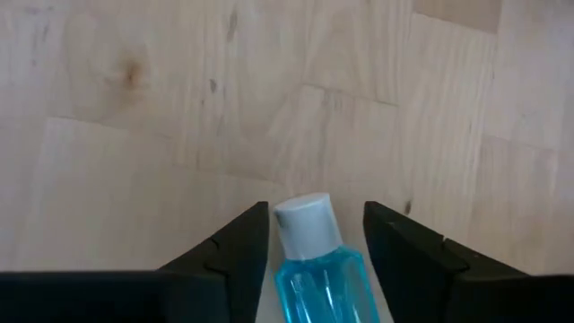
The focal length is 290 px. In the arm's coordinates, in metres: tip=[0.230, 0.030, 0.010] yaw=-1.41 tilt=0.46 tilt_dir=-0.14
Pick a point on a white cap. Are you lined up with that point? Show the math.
White cap: at (313, 256)
Spot straight below the gripper: (316, 211)
Gap right in the image ~ -0.003 m
Gap up in the image ~ -0.016 m
Image right, in the arm's axes = (cos(yaw), sin(yaw)) = (cos(-1.41), sin(-1.41)) = (0.160, -0.987)
Image up, in the arm's axes = (-sin(yaw), cos(yaw)) = (0.987, 0.160)
Move = gap right * image right + gap up * image up = -0.003 * (0.160, -0.987) + (-0.016) * (0.987, 0.160) = (-0.016, 0.000) m
Target = tip + move = (0.230, 0.030) + (-0.016, 0.000) = (0.214, 0.030) m
Length of the move = sqrt((-0.016)**2 + 0.000**2) = 0.016 m
Lined up (within 0.02 m)? 0.016 < 0.02, so yes
